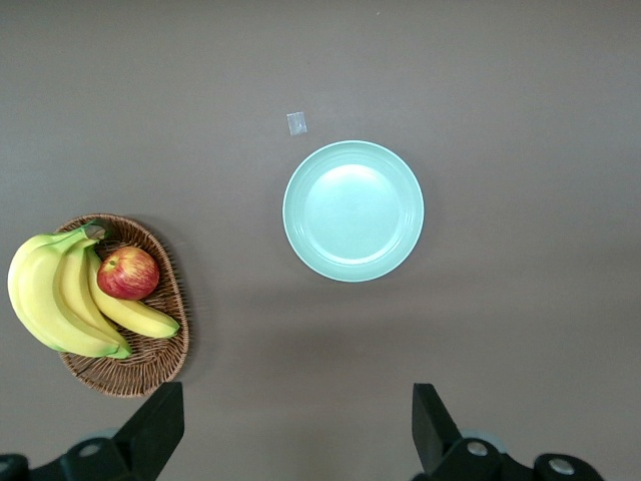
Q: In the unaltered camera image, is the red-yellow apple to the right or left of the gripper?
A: left
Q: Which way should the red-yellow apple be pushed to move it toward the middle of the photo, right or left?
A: right
